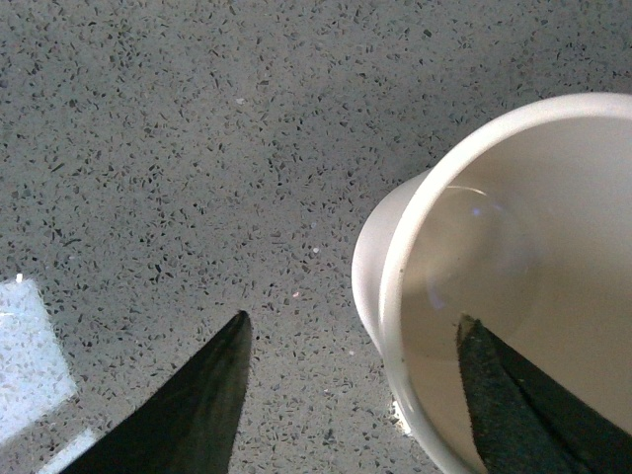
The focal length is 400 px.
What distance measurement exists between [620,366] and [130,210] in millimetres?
178

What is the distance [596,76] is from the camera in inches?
6.78

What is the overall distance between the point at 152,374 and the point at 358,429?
8.8cm

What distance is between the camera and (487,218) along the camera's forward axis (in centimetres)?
16.4

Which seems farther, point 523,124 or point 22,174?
point 22,174

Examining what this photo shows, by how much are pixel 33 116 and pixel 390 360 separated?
0.171 meters

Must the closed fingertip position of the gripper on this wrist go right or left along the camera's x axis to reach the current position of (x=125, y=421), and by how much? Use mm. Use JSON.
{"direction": "left", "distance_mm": 40}

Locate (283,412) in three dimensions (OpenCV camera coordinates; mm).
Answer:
(-13, 70, 162)

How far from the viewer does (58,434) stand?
156 mm

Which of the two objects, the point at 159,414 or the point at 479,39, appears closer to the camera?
the point at 159,414

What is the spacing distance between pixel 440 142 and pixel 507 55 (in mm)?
49

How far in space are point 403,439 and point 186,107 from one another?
16.6cm

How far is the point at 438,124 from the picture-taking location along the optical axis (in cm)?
16.8

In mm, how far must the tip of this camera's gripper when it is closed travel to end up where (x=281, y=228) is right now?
71

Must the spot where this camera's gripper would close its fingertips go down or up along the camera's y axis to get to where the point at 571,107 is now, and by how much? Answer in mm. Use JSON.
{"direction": "up", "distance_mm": 49}

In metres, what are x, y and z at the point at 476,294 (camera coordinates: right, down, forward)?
(0.068, 0.022, 0.165)

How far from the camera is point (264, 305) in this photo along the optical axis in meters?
0.162

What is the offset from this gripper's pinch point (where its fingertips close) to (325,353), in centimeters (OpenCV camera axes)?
(-0.5, 2.4, 6.2)

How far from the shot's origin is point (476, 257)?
16.5 centimetres

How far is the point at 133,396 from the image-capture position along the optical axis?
15.8 cm

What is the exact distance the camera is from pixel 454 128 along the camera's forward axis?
0.168 m

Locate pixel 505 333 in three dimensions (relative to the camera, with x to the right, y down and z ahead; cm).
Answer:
(7.9, 3.8, 16.4)

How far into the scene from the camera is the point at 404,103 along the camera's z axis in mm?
167

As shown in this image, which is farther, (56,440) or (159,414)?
(56,440)

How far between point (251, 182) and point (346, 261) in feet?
0.167
